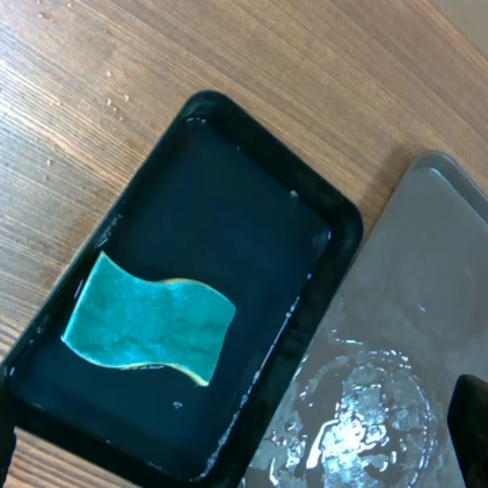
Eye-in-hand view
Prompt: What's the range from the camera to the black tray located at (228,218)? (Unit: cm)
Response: 37.3 centimeters

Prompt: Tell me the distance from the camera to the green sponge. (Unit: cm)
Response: 31.2 centimeters

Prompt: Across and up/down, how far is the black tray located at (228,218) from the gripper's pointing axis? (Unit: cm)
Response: 0.3 centimeters to the left and 7.2 centimeters down

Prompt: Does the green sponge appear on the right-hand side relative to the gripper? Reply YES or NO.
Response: NO

